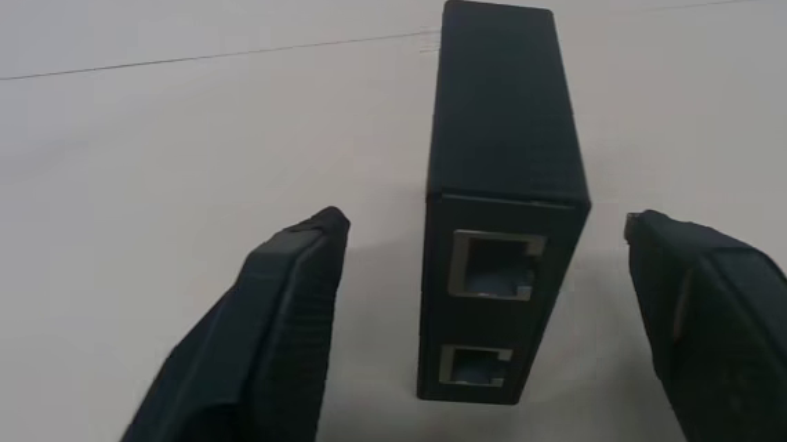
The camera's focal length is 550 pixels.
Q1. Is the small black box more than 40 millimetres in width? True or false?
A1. False

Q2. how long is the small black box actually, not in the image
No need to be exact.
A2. 71 millimetres

